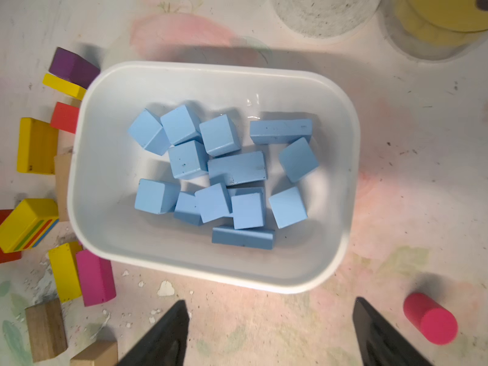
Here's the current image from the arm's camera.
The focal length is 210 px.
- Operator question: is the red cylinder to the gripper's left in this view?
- no
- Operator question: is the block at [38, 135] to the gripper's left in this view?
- yes
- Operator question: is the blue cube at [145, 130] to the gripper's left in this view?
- yes
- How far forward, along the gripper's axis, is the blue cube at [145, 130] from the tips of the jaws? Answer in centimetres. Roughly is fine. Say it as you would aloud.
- sixteen centimetres
